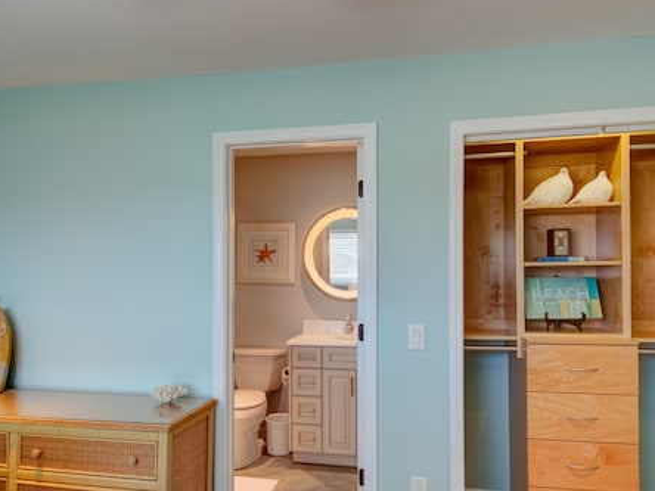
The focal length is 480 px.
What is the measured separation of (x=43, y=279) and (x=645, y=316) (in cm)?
330

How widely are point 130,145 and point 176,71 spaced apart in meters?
0.45

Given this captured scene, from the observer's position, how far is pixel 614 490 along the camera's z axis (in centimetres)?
225

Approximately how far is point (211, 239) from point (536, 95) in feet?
5.40

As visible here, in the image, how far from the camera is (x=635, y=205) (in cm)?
271

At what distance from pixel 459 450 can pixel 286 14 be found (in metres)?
1.97

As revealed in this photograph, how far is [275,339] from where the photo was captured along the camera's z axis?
3.94 metres

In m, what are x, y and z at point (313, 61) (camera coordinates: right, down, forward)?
(-0.07, -0.86, 2.28)

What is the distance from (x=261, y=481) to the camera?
10.2 feet

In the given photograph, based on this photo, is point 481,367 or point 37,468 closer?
point 37,468

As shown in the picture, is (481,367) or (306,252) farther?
(306,252)

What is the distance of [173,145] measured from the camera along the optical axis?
2.47m

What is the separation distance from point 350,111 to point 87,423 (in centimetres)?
179

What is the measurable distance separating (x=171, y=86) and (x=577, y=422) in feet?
8.46

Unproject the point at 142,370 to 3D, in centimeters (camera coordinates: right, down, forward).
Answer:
(-95, 64, 246)

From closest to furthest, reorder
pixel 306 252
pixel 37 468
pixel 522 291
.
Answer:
1. pixel 37 468
2. pixel 522 291
3. pixel 306 252

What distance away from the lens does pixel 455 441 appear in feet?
7.07

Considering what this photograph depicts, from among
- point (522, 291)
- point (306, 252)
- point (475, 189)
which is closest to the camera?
point (522, 291)

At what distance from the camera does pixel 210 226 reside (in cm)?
241

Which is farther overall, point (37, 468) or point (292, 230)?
point (292, 230)

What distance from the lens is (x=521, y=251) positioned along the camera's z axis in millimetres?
2410

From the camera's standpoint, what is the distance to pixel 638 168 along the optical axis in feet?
8.91

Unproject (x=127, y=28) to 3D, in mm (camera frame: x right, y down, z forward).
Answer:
(-814, -882, 1975)
